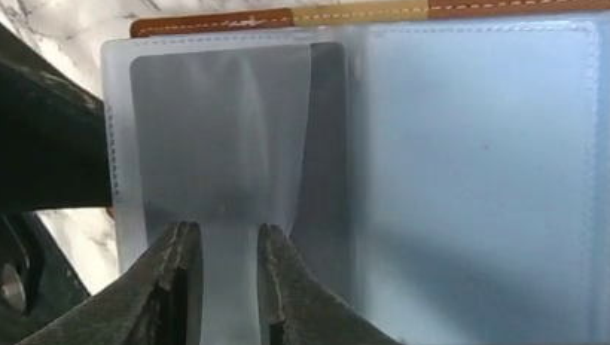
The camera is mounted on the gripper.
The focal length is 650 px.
Which one is closer up, the spot at pixel (x=368, y=241) or the spot at pixel (x=494, y=241)? -> spot at pixel (x=494, y=241)
Guess how far the spot at pixel (x=368, y=159) is from the lens. Use centimetres. Round it. Digits only. -> 16
Q: distance between the spot at pixel (x=494, y=241) and the spot at pixel (x=69, y=26), in centimetres? Round it. Digits only. -> 21
Work out how far the spot at pixel (x=69, y=26) is from the camera's viewpoint. Use centimetres. Round it. Digits only. -> 28
Find the distance between the spot at pixel (x=280, y=78) and the camera. Use centimetres. Round it. Digits only. -> 16
Where along the depth axis is the spot at pixel (x=502, y=139), counting from the camera, in centimetres? Round it. Digits only. -> 14
what is distance of the spot at pixel (x=225, y=88) to the camera
Use centimetres. Round it. Digits only. -> 15
What's the as-the-crow-flies distance from the spot at pixel (x=368, y=241) to the spot at pixel (x=502, y=139), in centimetres? Round it. Digits only. -> 5
